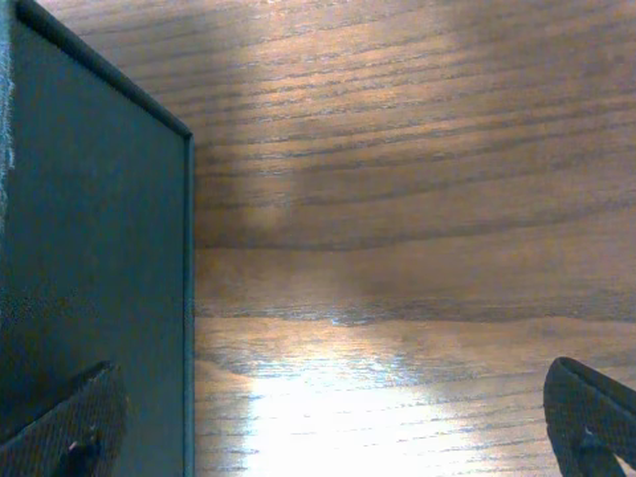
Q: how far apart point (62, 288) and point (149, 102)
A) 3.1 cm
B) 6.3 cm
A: B
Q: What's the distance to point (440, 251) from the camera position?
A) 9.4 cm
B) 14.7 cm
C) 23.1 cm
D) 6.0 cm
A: B
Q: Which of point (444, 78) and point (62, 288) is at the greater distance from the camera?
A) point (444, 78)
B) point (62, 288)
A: A
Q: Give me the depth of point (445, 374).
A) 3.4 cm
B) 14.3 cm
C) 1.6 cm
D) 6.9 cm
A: B
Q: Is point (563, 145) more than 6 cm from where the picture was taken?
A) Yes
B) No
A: A
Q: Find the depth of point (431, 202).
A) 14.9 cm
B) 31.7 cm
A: A
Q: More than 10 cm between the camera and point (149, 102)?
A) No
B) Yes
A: B
